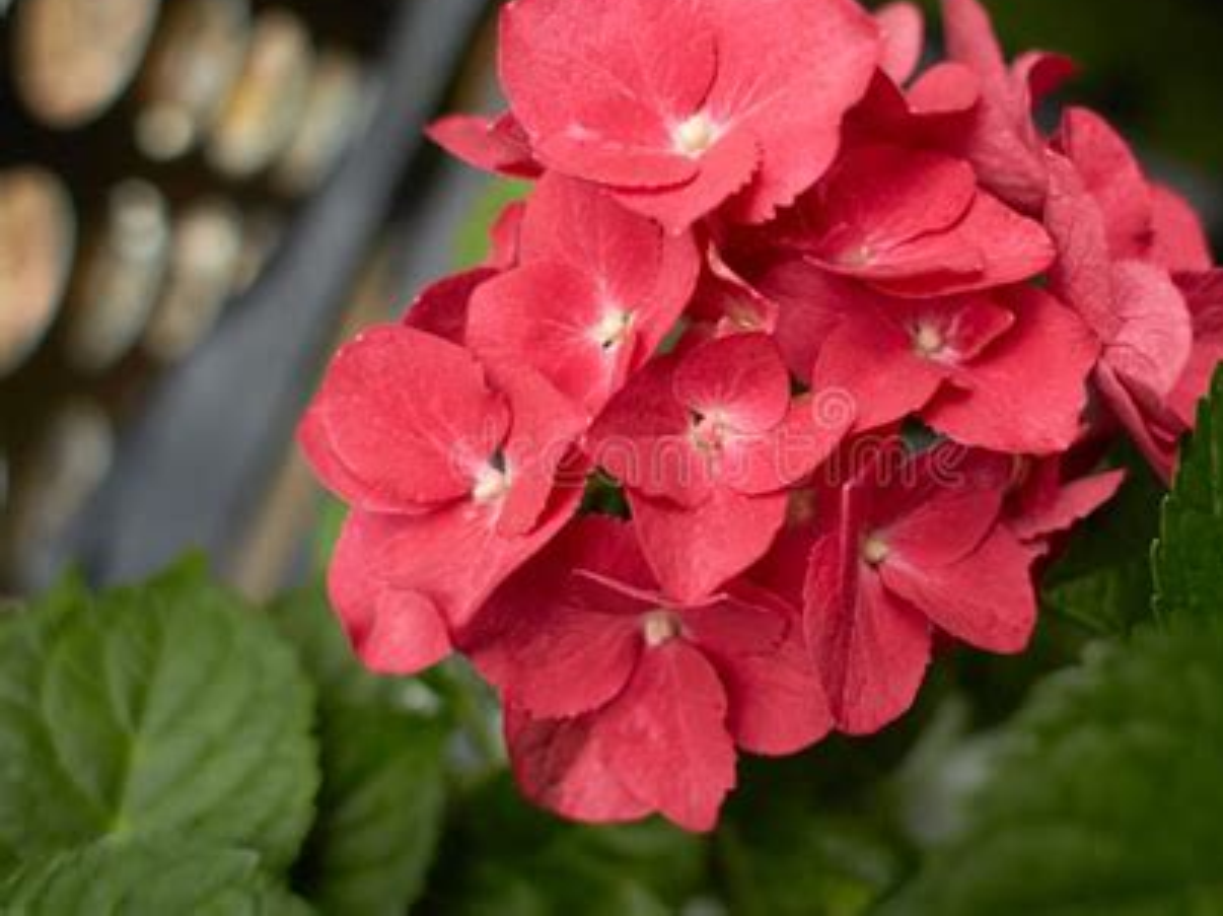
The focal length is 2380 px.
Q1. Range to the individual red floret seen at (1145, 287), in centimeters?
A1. about 25.9 cm

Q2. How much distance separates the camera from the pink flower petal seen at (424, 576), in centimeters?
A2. about 25.3 cm

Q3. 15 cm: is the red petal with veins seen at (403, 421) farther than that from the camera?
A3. yes

